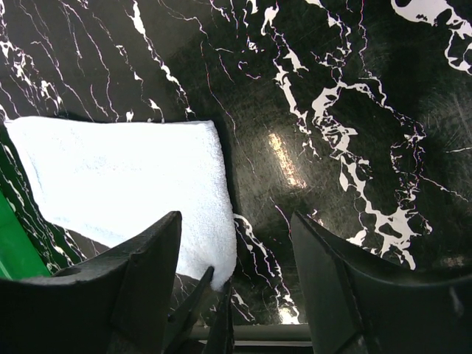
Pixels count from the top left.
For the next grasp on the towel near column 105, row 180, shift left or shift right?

Left.

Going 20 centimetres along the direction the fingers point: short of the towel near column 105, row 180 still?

No.

